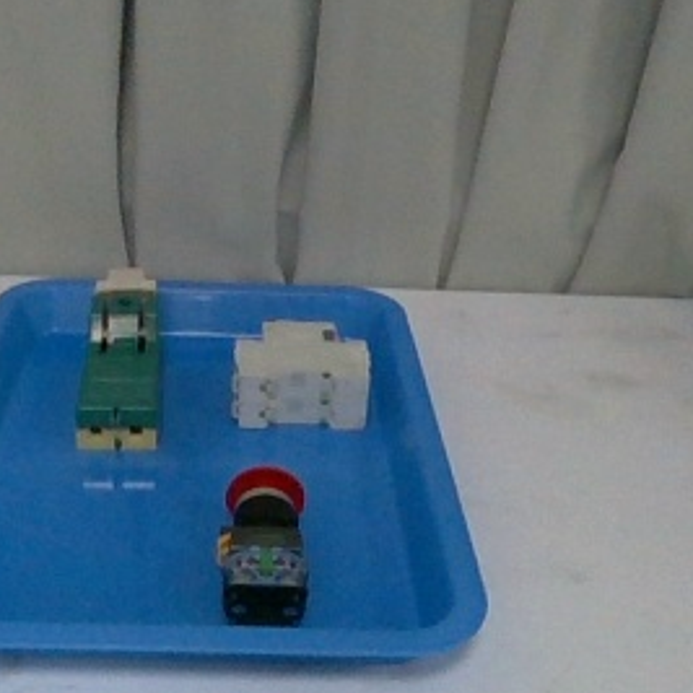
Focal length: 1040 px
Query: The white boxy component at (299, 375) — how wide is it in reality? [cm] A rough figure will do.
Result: Around 8 centimeters.
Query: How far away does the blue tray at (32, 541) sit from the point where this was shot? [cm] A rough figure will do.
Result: Around 50 centimeters.
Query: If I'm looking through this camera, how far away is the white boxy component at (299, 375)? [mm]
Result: Around 579 millimeters.
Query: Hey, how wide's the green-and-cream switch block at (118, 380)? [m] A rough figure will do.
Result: Around 0.04 meters.
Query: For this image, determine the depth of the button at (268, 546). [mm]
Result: Around 456 millimeters.
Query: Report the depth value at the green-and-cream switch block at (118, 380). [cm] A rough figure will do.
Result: Around 58 centimeters.
